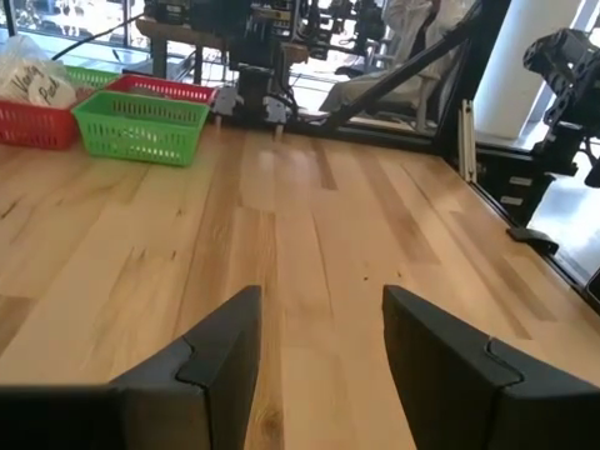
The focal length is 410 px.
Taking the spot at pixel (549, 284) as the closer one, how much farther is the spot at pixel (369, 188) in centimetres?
The spot at pixel (369, 188) sits 14.3 cm further back.

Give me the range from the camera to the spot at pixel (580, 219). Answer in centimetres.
It's about 273.4 cm away.

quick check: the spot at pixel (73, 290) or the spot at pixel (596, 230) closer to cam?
Closer: the spot at pixel (73, 290)

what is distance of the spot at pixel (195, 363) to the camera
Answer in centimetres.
Estimated at 6.3 cm.

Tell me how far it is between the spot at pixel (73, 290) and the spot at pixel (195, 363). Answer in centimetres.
About 28.7 cm apart.

